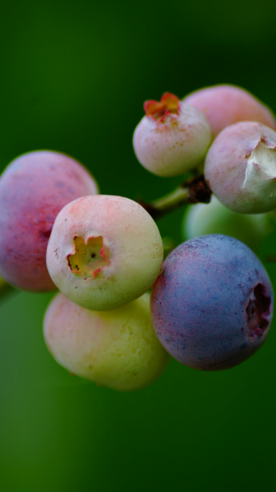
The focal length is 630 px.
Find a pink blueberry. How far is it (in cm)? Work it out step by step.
Location: (104, 252)
Opposite edges: (52, 278), (155, 224)
Size in the image = √((155 − 52)² + (278 − 224)²) = 116 px
Actual size ≈ 1.1 cm
Distance = focal length × actual size / size in the image = 630 × 1.1 / 116 = 6.0 cm
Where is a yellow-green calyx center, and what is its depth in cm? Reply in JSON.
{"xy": [88, 257], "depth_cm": 6.2}
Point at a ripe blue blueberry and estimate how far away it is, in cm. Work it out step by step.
Location: (212, 303)
Opposite edges: (206, 370), (218, 234)
Size in the image = √((218 − 206)² + (370 − 234)²) = 137 px
Actual size ≈ 1.4 cm
Distance = focal length × actual size / size in the image = 630 × 1.4 / 137 = 6.4 cm
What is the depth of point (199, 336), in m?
0.064
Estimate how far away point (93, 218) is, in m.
0.062
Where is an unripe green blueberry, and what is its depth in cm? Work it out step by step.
Location: (106, 343)
Opposite edges: (44, 323), (166, 363)
Size in the image = √((166 − 44)² + (363 − 323)²) = 128 px
Actual size ≈ 1.4 cm
Distance = focal length × actual size / size in the image = 630 × 1.4 / 128 = 6.9 cm
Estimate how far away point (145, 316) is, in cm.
7.2
